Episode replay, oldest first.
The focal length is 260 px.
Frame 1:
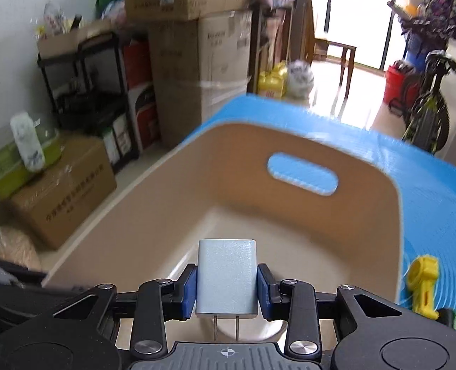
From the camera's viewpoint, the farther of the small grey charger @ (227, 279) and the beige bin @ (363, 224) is the beige bin.
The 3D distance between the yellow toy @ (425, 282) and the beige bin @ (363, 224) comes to 10.6 cm.
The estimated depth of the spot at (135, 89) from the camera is 99.4 cm.
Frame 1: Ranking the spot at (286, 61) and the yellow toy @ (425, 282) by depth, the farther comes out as the spot at (286, 61).
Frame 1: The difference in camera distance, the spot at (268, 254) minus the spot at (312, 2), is -122.3 cm.
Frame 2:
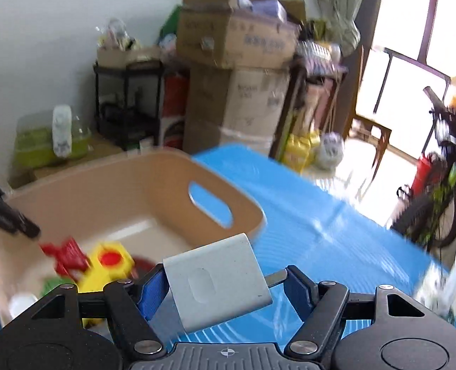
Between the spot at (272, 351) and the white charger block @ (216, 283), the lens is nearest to the spot at (272, 351).
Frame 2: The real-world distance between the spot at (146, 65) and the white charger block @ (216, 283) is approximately 104.8 cm.
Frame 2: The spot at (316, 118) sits 176.1 cm from the camera.
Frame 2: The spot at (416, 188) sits 176.2 cm from the camera.
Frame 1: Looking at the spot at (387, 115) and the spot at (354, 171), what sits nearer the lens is the spot at (354, 171).
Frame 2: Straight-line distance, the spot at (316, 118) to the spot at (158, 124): 112.5 cm.
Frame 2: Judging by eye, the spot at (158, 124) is 116.9 cm from the camera.
